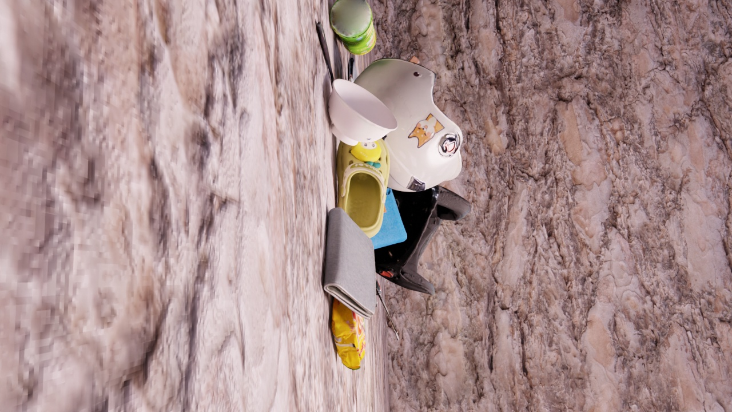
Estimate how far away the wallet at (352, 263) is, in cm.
72.8
